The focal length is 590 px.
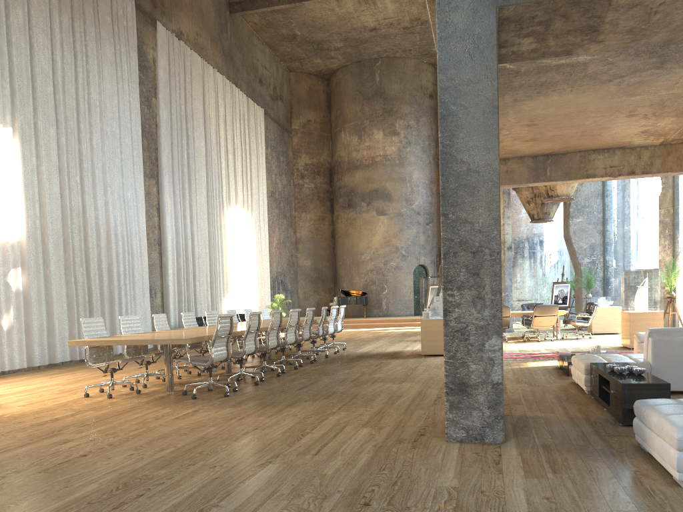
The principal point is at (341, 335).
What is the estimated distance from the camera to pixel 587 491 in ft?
11.0

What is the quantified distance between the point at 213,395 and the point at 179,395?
454 millimetres

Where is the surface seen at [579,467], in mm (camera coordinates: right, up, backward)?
(1556, -865, -3825)

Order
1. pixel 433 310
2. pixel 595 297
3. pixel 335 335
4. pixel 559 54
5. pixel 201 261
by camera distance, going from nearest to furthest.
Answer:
pixel 559 54, pixel 335 335, pixel 201 261, pixel 433 310, pixel 595 297

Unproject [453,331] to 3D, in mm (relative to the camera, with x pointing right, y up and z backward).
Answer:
(867, 28, -4551)

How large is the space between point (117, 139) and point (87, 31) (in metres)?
2.26

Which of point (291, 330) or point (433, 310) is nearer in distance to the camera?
point (291, 330)

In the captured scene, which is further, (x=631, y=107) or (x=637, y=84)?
(x=631, y=107)

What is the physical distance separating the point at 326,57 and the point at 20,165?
17581 mm

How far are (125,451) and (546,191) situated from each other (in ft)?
46.1

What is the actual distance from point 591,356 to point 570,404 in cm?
130

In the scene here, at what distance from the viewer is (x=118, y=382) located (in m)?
7.74

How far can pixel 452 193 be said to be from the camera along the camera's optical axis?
448 centimetres

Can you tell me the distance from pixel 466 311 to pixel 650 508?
192 cm

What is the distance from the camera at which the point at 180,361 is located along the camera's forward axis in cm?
724

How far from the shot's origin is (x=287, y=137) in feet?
85.5

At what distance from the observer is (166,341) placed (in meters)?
6.84

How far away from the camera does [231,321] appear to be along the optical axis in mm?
7511

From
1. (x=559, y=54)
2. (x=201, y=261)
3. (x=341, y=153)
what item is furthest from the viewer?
(x=341, y=153)

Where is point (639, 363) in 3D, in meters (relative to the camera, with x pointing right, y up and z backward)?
(3.26, -0.31, -6.40)

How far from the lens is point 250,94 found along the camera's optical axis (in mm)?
22043

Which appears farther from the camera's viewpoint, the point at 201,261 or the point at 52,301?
the point at 201,261

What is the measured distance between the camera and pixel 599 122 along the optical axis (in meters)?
9.39
